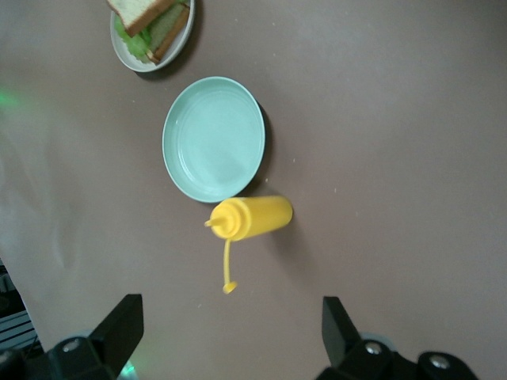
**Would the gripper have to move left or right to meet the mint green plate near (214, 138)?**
Left

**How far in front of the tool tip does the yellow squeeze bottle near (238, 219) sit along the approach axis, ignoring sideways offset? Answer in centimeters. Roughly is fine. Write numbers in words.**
Sixteen centimetres

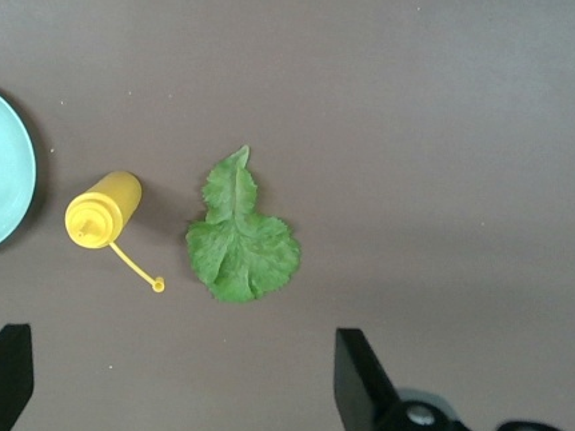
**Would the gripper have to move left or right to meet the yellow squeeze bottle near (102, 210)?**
Left

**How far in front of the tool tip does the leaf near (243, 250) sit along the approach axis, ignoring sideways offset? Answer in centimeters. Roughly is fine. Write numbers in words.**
Thirty-nine centimetres

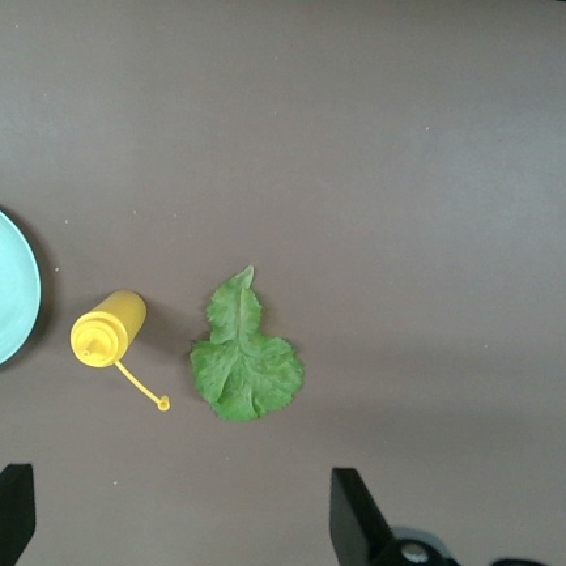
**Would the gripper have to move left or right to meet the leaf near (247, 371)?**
Right

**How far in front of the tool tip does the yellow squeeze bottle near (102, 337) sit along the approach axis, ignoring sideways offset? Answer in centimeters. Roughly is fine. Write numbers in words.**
Twenty-four centimetres

